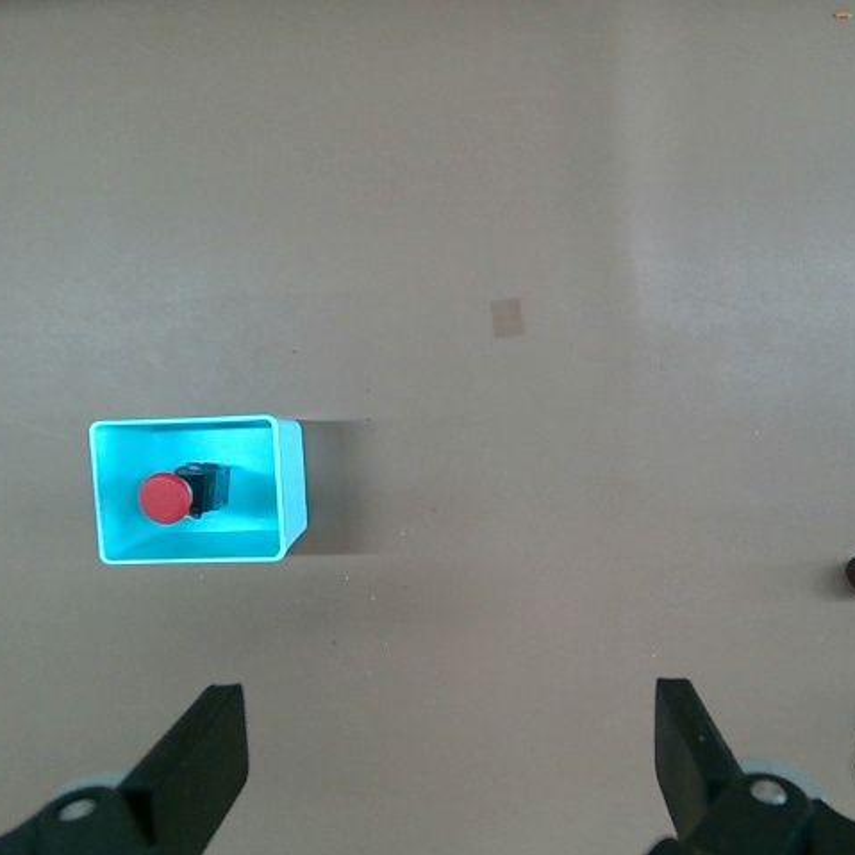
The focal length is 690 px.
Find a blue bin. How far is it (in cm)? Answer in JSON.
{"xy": [261, 522], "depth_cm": 58.0}
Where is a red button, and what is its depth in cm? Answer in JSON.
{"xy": [165, 495], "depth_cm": 50.4}
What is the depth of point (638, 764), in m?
0.57
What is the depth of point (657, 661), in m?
0.57
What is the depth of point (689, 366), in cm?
54.6
